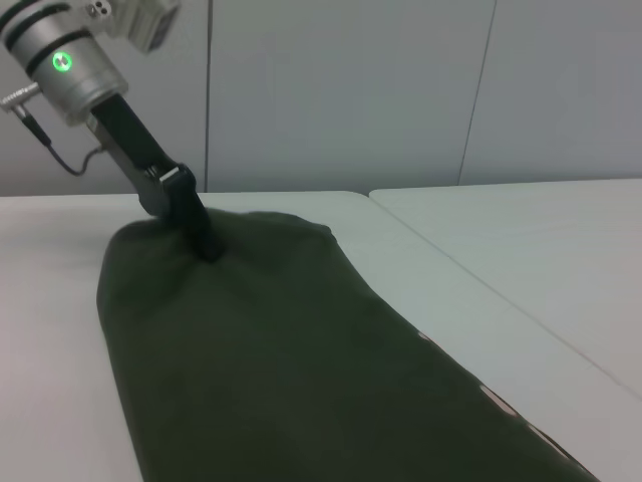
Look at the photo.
the table seen at (441, 271) z distance from camera (centimetres):
62.6
more distant: the spot at pixel (365, 341) or the spot at pixel (243, 207):
spot at pixel (243, 207)
farther of the spot at pixel (421, 90) and the spot at pixel (388, 371):
spot at pixel (421, 90)
nearer to lens (the spot at pixel (316, 168) / the spot at pixel (133, 435)):
spot at pixel (133, 435)
